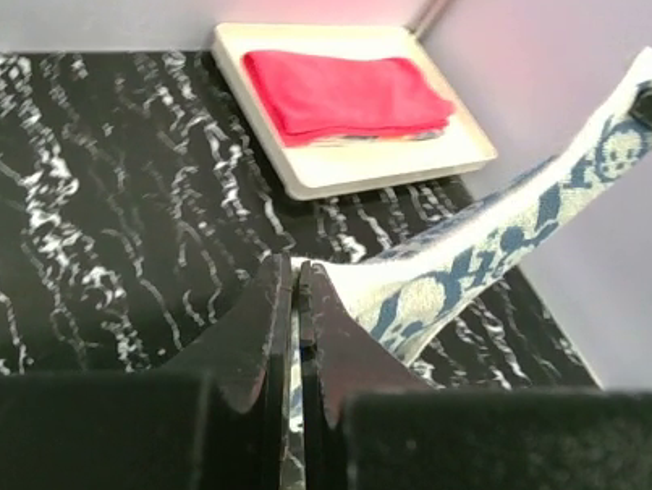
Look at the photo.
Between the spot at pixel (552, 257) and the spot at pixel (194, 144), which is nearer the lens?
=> The spot at pixel (194, 144)
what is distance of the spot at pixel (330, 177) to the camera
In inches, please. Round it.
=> 31 inches
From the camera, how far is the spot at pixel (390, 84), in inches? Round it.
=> 37 inches
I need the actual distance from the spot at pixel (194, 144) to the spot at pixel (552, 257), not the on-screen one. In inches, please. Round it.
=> 22 inches
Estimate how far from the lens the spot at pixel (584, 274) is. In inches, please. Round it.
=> 36 inches
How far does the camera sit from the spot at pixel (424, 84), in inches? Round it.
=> 38 inches
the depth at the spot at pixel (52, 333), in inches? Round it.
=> 23 inches
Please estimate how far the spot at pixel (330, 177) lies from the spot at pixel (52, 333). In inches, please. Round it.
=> 15 inches
